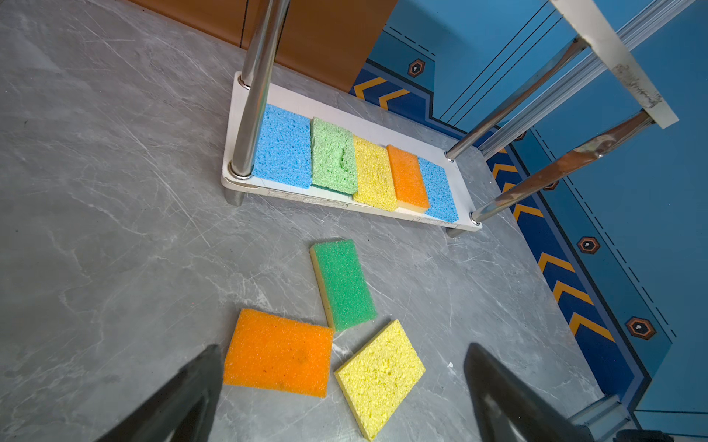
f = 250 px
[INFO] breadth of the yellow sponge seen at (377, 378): 3.2 inches.
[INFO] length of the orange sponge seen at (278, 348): 4.5 inches.
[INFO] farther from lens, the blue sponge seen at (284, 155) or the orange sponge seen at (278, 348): The blue sponge.
